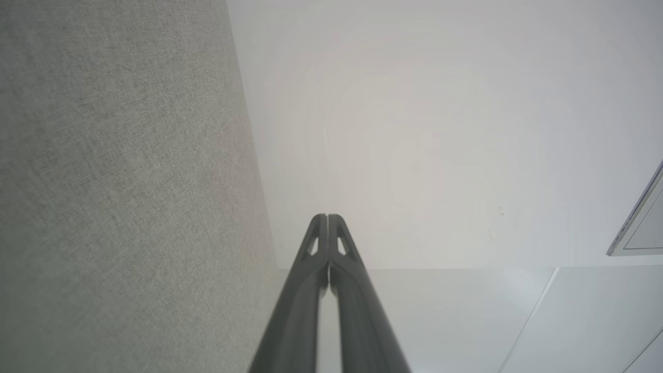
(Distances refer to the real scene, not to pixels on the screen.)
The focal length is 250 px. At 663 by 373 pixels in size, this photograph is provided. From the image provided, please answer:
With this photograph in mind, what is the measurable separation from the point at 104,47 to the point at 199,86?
108 millimetres

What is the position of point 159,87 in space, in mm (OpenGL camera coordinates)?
(-134, 75, -197)

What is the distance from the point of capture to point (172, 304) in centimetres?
20.7

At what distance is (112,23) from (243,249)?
0.283 m

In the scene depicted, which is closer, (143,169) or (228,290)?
(143,169)

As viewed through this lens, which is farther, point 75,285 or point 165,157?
point 165,157

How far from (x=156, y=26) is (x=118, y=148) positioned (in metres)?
0.108

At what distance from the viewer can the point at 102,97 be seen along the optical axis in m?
0.149

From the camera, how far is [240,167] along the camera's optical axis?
0.357 meters

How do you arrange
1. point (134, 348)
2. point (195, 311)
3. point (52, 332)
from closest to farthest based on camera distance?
point (52, 332)
point (134, 348)
point (195, 311)

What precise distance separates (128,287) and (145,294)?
0.69 inches

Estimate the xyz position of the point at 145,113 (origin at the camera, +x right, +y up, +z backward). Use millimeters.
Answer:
(-134, 50, -182)

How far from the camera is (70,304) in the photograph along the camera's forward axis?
0.425 feet

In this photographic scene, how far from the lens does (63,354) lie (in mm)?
125

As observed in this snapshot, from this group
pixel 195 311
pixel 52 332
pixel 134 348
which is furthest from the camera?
pixel 195 311

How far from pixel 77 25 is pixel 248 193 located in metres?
0.275

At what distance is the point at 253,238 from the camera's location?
15.72 inches

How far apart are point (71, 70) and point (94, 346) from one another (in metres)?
0.158

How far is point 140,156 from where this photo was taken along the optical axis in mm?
177

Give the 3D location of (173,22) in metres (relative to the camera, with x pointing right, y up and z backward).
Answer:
(-0.137, 0.141, -0.217)

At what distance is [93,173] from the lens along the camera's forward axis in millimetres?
143

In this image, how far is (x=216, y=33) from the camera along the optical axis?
30.2 cm

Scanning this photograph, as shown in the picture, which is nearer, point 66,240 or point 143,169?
point 66,240
